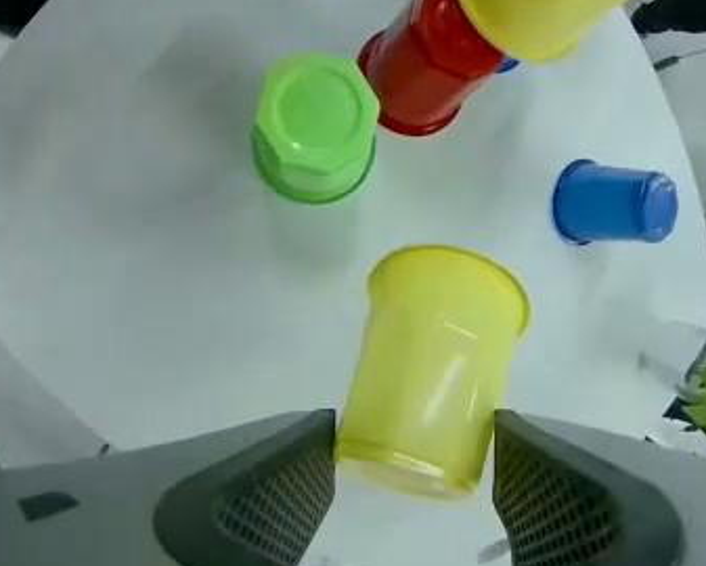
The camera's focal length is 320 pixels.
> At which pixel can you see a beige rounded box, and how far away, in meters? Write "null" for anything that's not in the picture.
null
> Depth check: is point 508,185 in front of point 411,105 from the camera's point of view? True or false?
false
